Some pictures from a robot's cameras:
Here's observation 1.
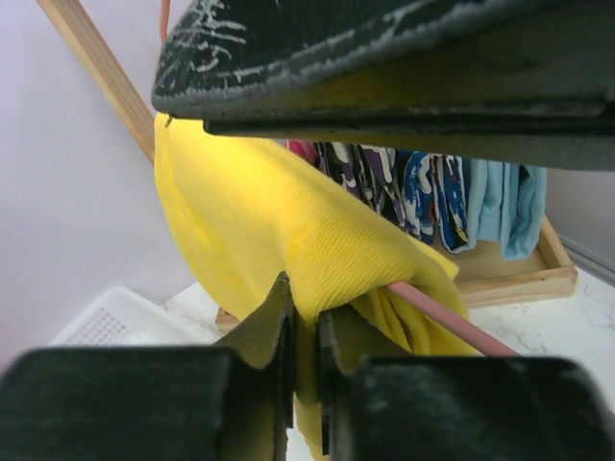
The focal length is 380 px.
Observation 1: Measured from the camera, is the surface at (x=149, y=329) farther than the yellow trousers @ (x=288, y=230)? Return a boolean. True
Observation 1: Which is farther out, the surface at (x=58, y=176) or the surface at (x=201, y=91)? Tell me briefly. It would be the surface at (x=58, y=176).
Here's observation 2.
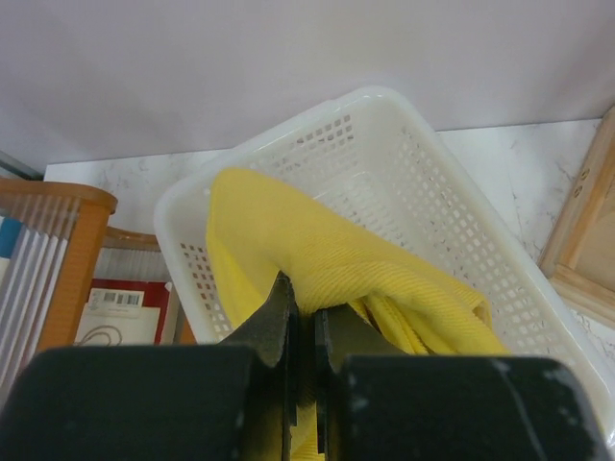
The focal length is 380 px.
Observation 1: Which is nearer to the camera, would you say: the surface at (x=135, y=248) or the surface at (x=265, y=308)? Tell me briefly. The surface at (x=265, y=308) sits closer.
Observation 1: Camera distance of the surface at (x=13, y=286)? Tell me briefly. Close to 0.657 m.
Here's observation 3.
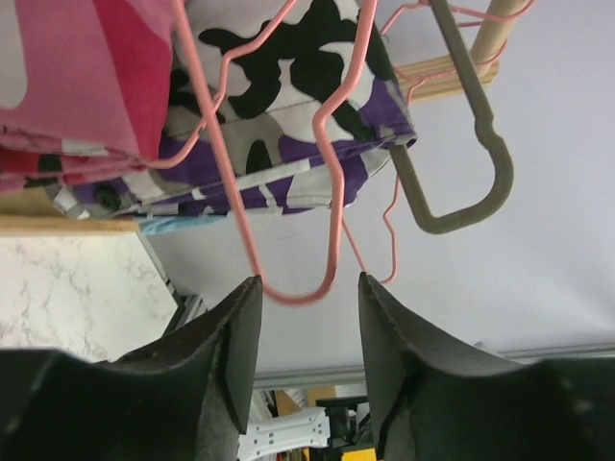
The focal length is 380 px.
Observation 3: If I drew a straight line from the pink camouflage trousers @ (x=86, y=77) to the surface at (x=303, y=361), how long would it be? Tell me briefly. Around 0.830 m.
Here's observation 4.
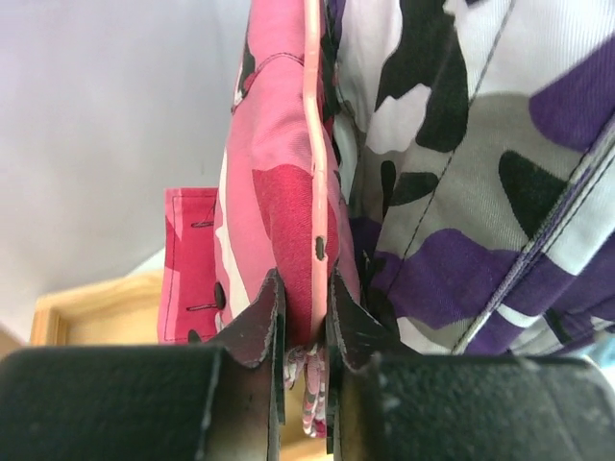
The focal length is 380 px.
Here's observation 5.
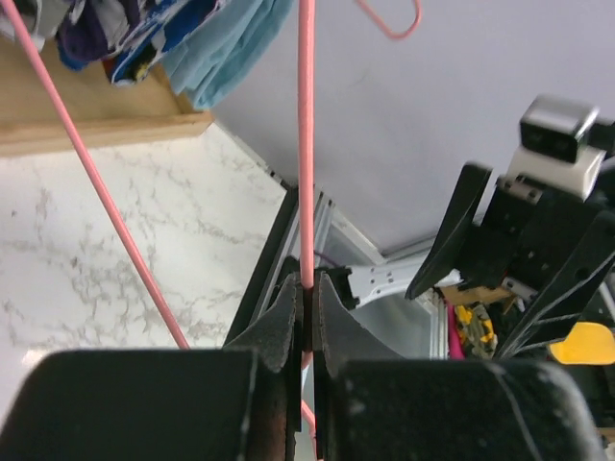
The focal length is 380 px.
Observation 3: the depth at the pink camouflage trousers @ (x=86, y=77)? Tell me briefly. The camera is 0.197 m from the pink camouflage trousers @ (x=86, y=77).
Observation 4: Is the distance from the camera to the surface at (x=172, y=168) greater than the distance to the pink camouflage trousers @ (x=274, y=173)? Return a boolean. True
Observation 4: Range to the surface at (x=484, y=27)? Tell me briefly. 0.100 m or so.
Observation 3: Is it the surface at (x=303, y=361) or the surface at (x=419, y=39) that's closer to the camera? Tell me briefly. Going with the surface at (x=419, y=39).
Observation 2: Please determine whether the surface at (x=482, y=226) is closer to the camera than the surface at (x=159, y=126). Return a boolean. True
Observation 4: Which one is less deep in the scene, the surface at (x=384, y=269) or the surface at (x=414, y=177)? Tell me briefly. Looks like the surface at (x=414, y=177).
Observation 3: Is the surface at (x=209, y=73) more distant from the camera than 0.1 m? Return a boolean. True
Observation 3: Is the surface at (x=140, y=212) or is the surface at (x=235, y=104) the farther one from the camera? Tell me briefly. The surface at (x=140, y=212) is further.
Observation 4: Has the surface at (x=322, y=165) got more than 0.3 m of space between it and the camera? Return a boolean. False
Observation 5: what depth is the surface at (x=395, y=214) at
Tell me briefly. Depth: 0.866 m.
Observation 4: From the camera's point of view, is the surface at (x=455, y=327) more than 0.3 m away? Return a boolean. False
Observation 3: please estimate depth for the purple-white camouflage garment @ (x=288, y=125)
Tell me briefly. Around 0.244 m.
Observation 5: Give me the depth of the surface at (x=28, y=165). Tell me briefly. 0.453 m or so.
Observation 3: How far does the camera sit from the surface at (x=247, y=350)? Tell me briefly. Roughly 0.102 m from the viewpoint.
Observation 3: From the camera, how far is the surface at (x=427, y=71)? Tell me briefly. Maybe 0.466 m.
